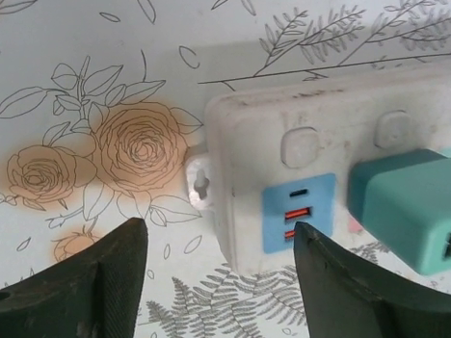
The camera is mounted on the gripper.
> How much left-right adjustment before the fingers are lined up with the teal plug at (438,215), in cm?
right by 7.0
